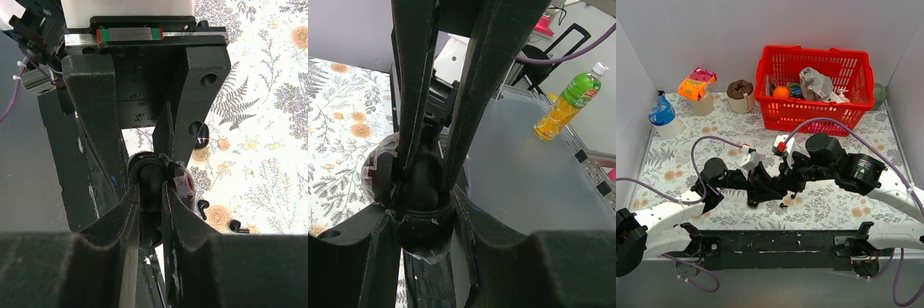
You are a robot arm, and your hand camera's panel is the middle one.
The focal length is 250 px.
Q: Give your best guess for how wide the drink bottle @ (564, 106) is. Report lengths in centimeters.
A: 6.2
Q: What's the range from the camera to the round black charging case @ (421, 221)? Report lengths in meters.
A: 0.089
